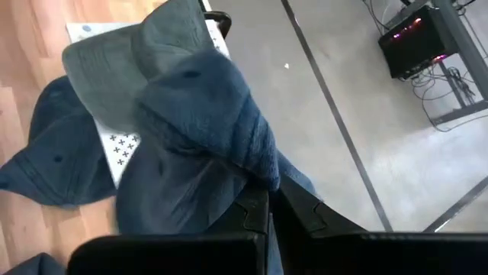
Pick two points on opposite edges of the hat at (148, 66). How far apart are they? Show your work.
True size ≈ 19.4 cm
Endpoints: (79, 98), (210, 39)
Size in pixels = sqrt((210 - 79)^2 + (98 - 39)^2) = 144 px
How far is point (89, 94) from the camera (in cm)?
27.7
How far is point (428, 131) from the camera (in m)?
2.40
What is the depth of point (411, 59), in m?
2.26
